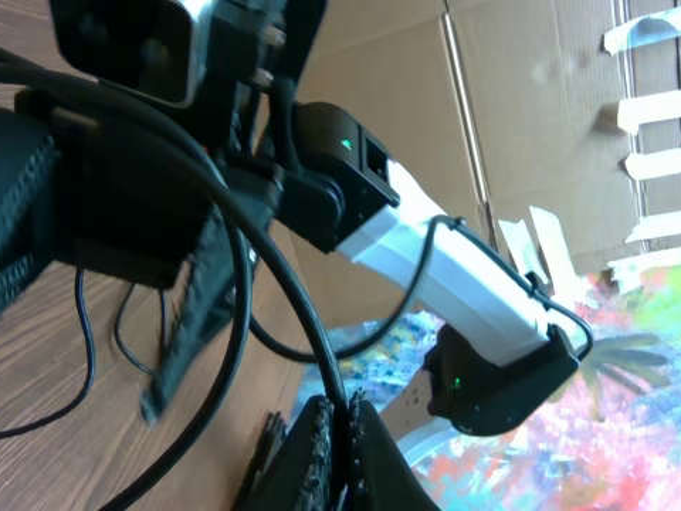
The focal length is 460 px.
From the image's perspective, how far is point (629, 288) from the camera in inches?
40.94

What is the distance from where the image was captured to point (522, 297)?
346 millimetres

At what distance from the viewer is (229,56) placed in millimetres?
143

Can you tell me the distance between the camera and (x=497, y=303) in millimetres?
330

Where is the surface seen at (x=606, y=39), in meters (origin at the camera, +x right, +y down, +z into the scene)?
(0.509, -0.414, 0.871)

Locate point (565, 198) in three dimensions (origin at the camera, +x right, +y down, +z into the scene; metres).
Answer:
(0.485, -0.124, 0.987)

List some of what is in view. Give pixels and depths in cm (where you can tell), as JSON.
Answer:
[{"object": "cable", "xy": [301, 315]}, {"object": "cardboard wall", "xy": [529, 128], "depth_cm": 94.1}]

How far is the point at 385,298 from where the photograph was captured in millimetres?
1098

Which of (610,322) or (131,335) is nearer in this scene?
(131,335)

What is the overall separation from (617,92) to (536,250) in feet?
1.15

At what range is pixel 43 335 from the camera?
36.8cm

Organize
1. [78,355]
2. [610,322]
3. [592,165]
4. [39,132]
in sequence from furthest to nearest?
1. [610,322]
2. [592,165]
3. [78,355]
4. [39,132]

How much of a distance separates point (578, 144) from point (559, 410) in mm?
645

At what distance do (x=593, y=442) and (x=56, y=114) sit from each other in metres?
1.32

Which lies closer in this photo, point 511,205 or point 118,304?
point 118,304

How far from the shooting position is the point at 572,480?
1.16 metres

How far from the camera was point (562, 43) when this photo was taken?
88.0 centimetres

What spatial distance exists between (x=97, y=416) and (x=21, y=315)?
4.36 inches
